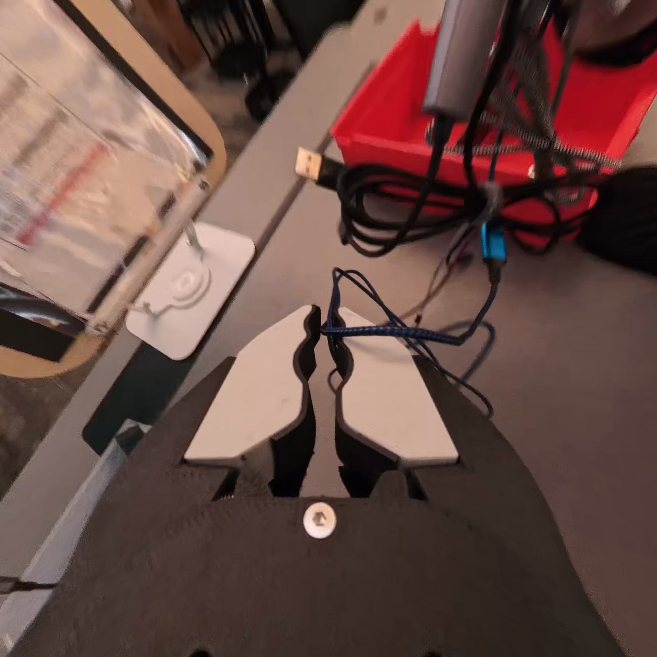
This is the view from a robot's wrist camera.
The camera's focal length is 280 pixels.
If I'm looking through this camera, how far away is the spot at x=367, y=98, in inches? 14.4
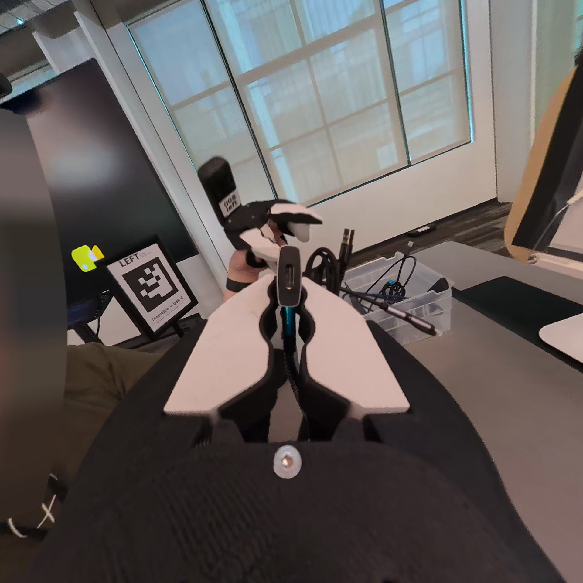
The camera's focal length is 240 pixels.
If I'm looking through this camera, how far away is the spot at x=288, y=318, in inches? 4.4
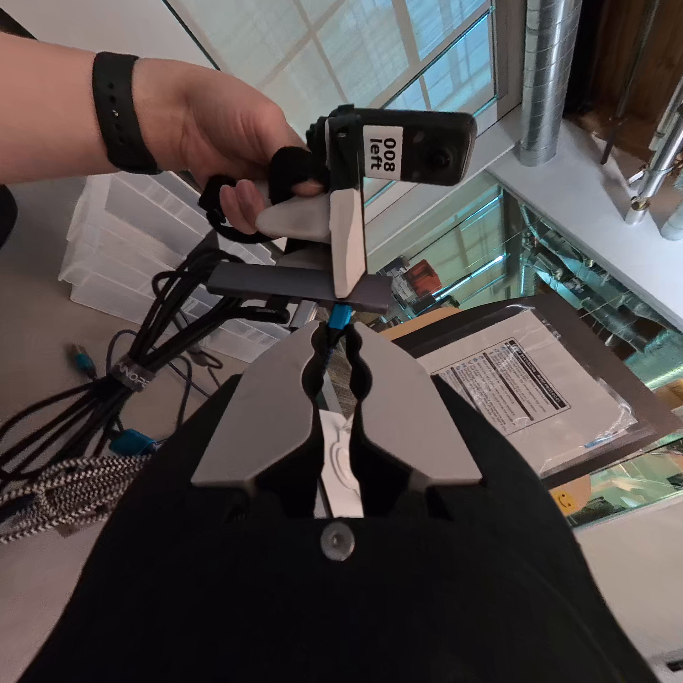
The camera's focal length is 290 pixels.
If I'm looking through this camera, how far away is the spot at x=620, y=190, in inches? 96.0
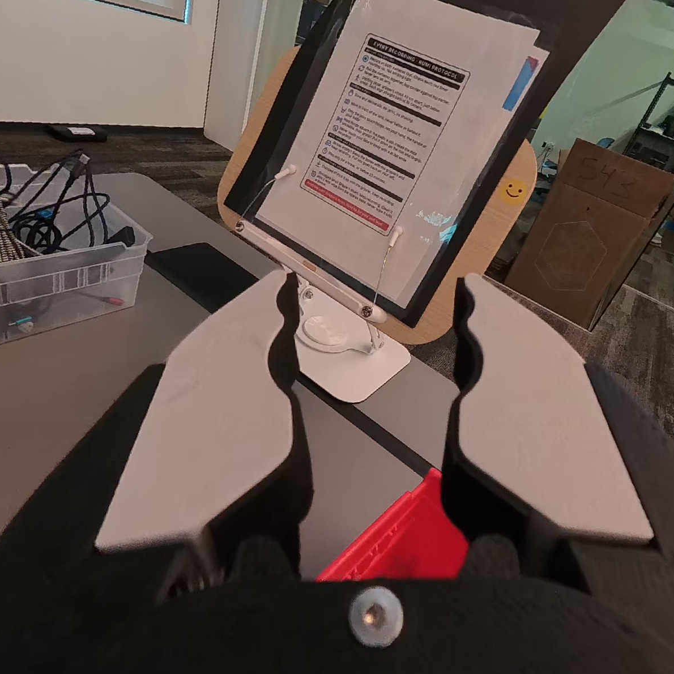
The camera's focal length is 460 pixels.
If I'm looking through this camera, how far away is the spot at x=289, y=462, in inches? 3.0
